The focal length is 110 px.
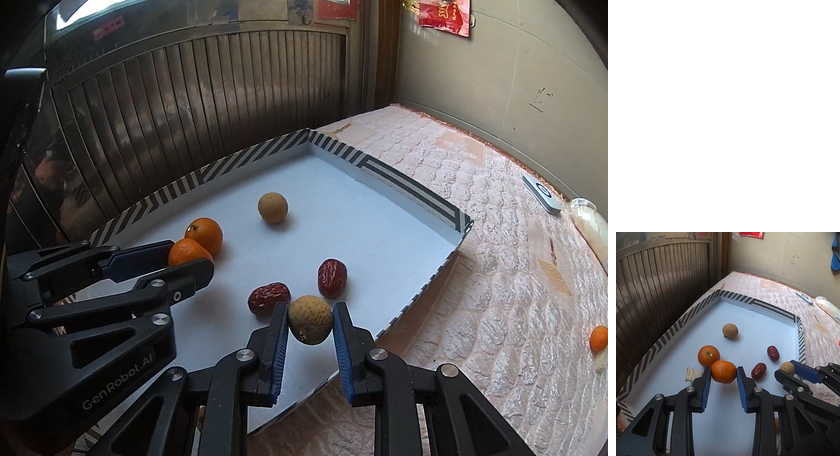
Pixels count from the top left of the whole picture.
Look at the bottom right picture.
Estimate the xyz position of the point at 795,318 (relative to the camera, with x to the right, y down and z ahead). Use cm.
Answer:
(16.7, -6.2, 21.9)

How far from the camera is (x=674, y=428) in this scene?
39 millimetres

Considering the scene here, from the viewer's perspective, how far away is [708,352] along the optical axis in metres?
0.14

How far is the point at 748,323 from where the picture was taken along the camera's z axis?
0.23 m

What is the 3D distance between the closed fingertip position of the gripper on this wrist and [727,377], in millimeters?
20

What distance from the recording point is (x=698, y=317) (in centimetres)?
22.3

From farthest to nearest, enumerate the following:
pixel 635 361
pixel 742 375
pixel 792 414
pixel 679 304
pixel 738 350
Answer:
pixel 679 304 → pixel 635 361 → pixel 738 350 → pixel 742 375 → pixel 792 414

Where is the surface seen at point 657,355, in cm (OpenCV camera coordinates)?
(-11.5, 1.9, 14.6)

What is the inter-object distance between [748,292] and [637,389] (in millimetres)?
404

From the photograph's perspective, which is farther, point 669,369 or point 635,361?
point 635,361

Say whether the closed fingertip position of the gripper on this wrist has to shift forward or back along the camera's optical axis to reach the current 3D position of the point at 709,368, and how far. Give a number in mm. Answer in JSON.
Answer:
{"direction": "back", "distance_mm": 18}

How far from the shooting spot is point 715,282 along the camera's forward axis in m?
0.65

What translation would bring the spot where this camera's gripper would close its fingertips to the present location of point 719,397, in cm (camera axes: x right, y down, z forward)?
(-0.5, 3.8, 0.3)

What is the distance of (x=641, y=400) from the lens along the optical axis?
108mm

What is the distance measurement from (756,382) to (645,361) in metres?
0.17

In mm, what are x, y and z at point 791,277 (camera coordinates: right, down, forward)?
(480, -490, 571)

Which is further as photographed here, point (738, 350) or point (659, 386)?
point (738, 350)

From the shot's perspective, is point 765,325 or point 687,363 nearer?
point 687,363

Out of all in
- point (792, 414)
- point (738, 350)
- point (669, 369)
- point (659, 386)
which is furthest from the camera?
point (738, 350)

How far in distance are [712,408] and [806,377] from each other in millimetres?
134

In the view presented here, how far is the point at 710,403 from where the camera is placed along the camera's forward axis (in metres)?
0.13

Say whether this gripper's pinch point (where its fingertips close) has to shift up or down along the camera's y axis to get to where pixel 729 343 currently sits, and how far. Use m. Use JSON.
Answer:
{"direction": "up", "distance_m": 0.036}

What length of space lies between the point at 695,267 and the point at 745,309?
0.34 m

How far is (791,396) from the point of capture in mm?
67

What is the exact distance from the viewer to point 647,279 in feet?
0.60

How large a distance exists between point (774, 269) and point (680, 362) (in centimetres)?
81.9

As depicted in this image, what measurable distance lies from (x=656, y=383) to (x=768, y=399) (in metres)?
0.16
